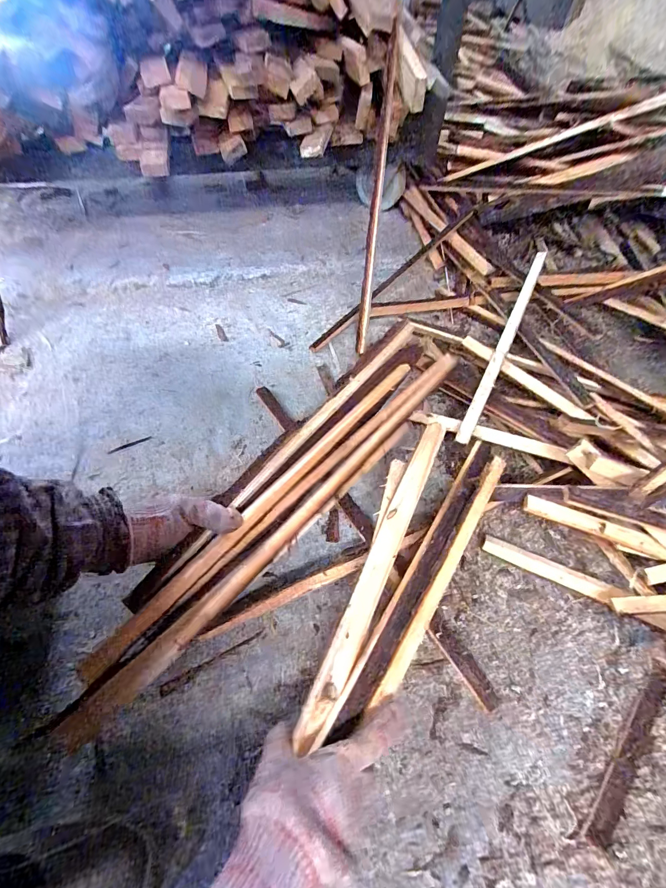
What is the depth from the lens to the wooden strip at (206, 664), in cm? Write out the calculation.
Edge pixels: (159, 694), (263, 628)
True size parallel to the image plane ≈ 12.8 cm
Apparent size = √((263 - 159)² + (694 - 628)²) = 123 px
Focal length ≈ 370 px
Depth = focal length · true size / apparent size = 370 · 12.8 / 123 = 38.5 cm
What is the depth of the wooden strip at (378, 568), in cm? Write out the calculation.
Edge pixels: (439, 424), (301, 755)
True size parallel to the image plane ≈ 36.8 cm
Apparent size = √((439 - 301)² + (755 - 424)²) = 359 px
Depth = focal length · true size / apparent size = 370 · 36.8 / 359 = 37.9 cm
